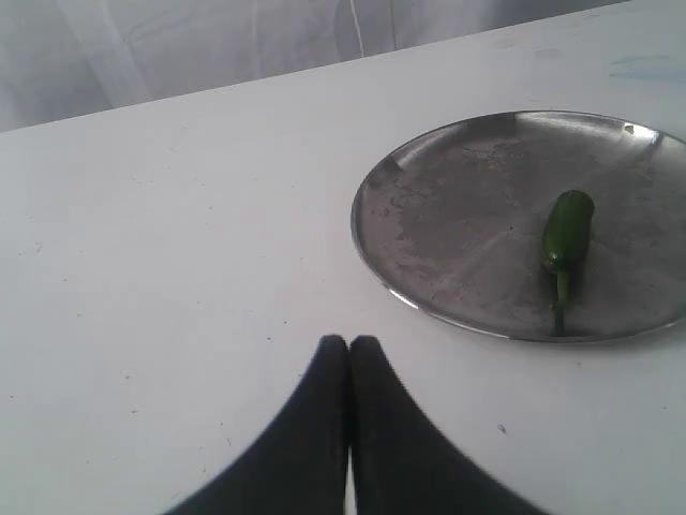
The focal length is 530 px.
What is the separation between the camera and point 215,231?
428mm

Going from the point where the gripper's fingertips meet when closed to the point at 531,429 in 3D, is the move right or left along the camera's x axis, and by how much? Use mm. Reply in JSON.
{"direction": "right", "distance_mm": 88}

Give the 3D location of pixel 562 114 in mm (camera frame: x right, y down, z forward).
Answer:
(191, -103, 461)

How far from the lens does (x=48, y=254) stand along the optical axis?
1.431ft

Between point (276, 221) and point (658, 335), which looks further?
point (276, 221)

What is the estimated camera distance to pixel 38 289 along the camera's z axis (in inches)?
15.74

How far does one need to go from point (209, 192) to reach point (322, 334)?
218 mm

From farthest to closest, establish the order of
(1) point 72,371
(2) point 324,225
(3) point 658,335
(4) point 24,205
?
(4) point 24,205
(2) point 324,225
(1) point 72,371
(3) point 658,335

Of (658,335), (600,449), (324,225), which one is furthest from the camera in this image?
(324,225)

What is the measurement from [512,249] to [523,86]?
0.288 m

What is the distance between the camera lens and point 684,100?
1.607 ft

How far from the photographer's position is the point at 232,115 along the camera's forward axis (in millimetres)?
623

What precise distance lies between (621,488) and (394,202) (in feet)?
0.791

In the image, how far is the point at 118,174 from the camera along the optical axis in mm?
539

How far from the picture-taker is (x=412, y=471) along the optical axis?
0.068 m

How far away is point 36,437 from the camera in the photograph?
0.290 meters

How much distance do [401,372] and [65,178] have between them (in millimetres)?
430

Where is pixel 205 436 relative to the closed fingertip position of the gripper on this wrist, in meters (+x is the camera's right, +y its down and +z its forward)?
(-0.072, 0.073, 0.155)

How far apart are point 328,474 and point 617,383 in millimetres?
246

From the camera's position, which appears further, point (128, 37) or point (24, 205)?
point (128, 37)

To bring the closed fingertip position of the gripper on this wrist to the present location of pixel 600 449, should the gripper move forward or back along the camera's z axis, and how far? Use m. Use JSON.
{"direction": "forward", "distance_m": 0.120}

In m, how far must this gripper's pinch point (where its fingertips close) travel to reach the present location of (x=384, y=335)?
0.196

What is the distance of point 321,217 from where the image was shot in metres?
0.422

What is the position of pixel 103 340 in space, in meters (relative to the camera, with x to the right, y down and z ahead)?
(-0.154, 0.069, 0.344)

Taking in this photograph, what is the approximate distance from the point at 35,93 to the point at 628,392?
0.785m

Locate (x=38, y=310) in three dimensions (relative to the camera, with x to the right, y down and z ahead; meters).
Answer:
(-0.216, 0.055, 0.379)

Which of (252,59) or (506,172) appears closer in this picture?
(506,172)
